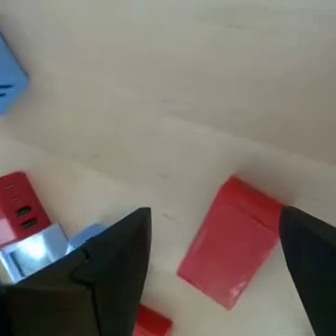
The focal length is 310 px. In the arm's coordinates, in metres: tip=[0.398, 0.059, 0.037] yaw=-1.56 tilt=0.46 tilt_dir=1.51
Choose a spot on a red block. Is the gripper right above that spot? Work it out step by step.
Red block: pixel (230, 242)
Where the gripper would land: (251, 182)
Gap right in the image ≈ -0.005 m
Gap up in the image ≈ -0.029 m
Image right, in the arm's axes = (cos(yaw), sin(yaw)) = (cos(-1.56), sin(-1.56)) = (0.011, -1.000)
Image up, in the arm's axes = (-sin(yaw), cos(yaw)) = (1.000, 0.011)
Move = gap right × image right + gap up × image up = -0.005 × (0.011, -1.000) + (-0.029) × (1.000, 0.011) = (-0.029, 0.005) m
Goal = tip + move = (0.398, 0.059) + (-0.029, 0.005) = (0.369, 0.064) m
Distance to move = √((-0.029)² + 0.005²) = 0.029 m
Lined up (within 0.02 m)? 0.029 ≥ 0.02, so no
